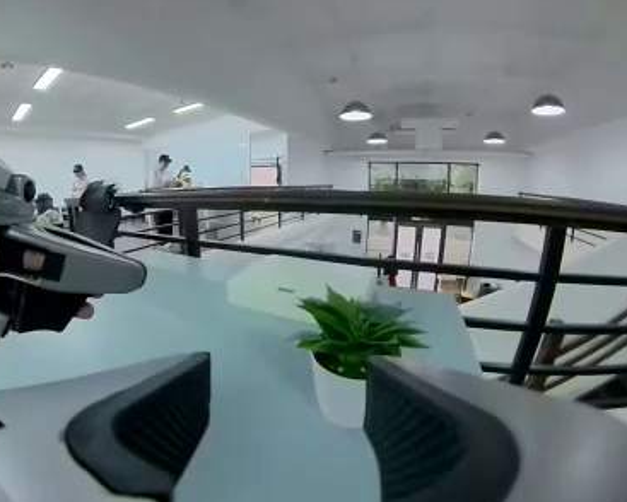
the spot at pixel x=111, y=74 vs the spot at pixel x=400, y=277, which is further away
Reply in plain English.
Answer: The spot at pixel x=400, y=277 is the more distant one.
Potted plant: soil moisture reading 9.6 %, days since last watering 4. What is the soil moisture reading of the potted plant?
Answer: The soil moisture reading is 9.6 %.
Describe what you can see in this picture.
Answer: A gripper's dark jaws are open near a leafy green plant in a white pot on a pale surface, with a dark railing, a few people and hanging lamps in a bright white room beyond.
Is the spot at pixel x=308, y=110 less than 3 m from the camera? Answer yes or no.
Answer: No
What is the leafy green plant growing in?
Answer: A white pot
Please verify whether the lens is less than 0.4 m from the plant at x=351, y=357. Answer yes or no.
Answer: Yes
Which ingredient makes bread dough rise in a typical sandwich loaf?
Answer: Yeast
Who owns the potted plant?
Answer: Can't tell from the photo
